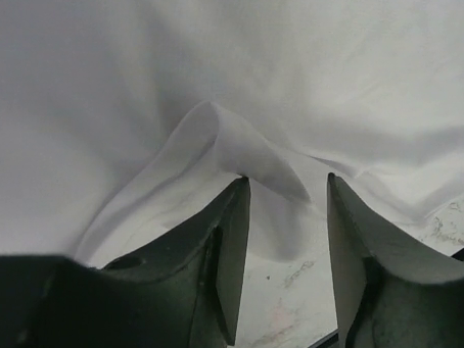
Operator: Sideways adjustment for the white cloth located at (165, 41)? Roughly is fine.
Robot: Left 4cm.
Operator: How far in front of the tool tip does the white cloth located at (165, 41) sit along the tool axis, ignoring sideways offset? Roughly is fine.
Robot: 2cm.
